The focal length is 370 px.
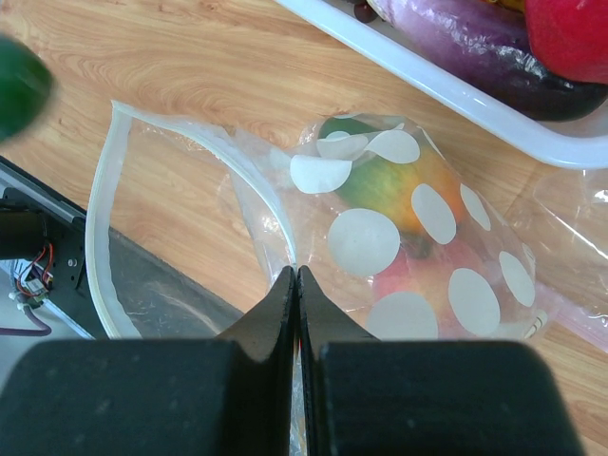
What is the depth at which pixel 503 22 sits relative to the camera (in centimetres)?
20.1

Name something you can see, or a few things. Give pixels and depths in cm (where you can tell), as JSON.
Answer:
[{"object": "clear dotted bag", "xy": [399, 229]}, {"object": "pink peach", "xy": [432, 275], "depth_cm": 15.3}, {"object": "yellow round fruit", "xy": [394, 185], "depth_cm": 16.4}]

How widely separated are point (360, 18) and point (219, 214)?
216 mm

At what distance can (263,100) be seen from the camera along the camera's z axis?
351 millimetres

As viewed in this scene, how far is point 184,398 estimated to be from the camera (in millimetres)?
31

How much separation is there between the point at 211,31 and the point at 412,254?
34.1cm

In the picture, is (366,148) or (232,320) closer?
(366,148)

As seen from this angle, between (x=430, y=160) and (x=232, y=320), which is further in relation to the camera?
(x=232, y=320)

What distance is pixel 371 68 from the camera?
306 mm

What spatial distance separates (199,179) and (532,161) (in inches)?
11.65

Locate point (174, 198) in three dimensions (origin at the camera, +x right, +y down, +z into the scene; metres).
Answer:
(-0.136, -0.030, 0.397)

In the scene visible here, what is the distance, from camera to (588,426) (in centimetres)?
24.1

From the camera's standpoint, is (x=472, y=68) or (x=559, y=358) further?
(x=559, y=358)

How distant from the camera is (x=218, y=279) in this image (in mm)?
371

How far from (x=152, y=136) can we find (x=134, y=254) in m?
0.135

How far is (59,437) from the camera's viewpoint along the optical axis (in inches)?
1.16

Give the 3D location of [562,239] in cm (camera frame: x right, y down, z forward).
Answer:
(17.6, 0.9, 24.4)

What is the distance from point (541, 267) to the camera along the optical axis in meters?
0.247
